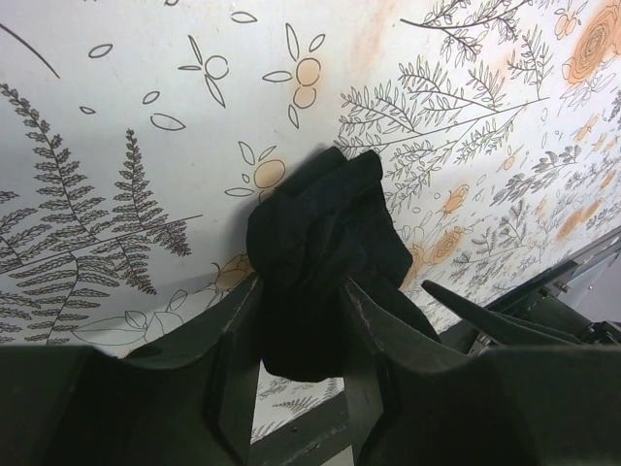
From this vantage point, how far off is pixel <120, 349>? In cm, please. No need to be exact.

14 cm

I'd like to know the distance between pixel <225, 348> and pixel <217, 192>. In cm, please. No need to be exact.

6 cm

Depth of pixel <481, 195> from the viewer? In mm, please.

239 mm

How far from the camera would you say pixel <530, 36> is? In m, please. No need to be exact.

0.18 m

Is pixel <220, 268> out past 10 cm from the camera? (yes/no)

yes

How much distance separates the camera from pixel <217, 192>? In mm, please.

130 mm

